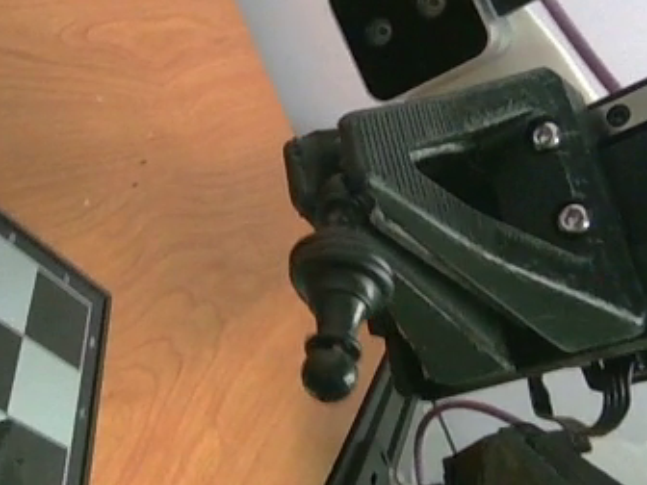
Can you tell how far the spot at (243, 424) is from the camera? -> 0.433 metres
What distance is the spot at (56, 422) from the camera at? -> 0.272 metres
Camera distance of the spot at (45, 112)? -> 0.357 metres
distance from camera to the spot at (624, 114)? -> 0.197 metres
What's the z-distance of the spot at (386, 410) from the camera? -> 0.614 metres
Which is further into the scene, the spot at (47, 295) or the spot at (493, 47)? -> the spot at (47, 295)
